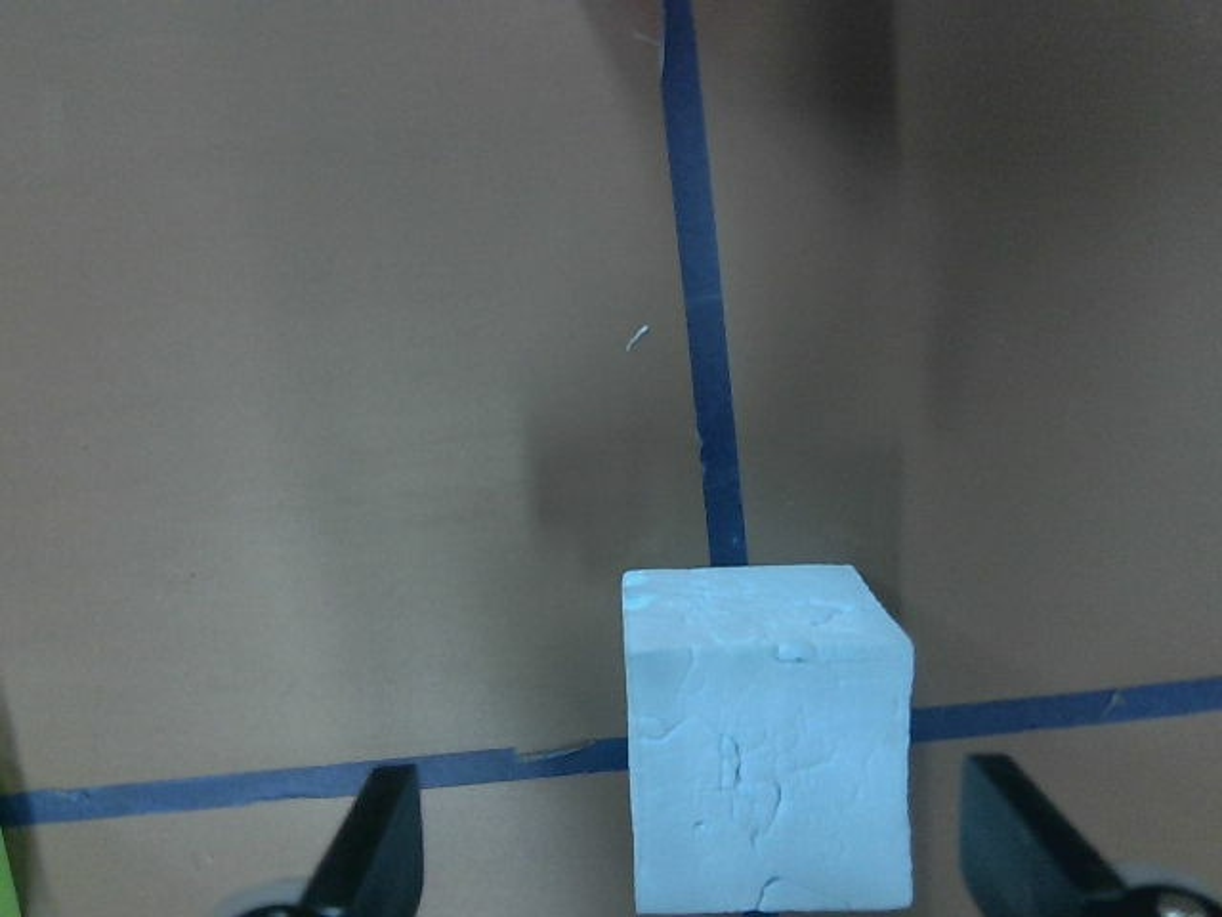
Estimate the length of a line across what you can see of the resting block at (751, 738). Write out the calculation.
True size ≈ 5.7 cm
Endpoints: (628, 742), (907, 735)
Size in the image = sqrt((907 - 628)^2 + (742 - 735)^2) = 279 px
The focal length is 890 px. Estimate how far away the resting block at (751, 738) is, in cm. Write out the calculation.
Depth = focal length * true size / size in the image = 890 * 5.7 / 279 = 18.2 cm
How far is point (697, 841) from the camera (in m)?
0.186
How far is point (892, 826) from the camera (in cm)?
18.4
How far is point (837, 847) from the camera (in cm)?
18.6
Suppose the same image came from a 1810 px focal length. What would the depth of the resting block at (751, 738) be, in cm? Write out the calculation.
Depth = focal length * true size / size in the image = 1810 * 5.7 / 279 = 37.0 cm
